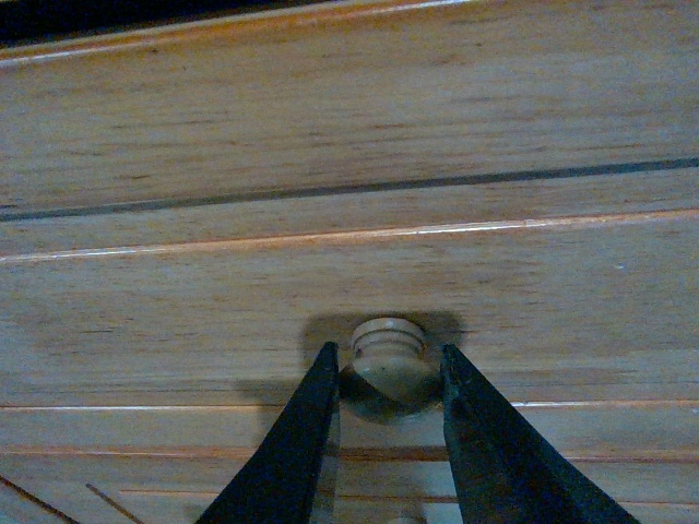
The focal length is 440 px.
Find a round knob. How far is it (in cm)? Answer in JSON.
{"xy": [389, 384], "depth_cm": 9.4}
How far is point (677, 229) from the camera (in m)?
0.081
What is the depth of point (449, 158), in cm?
7.4
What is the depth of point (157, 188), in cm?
8.2
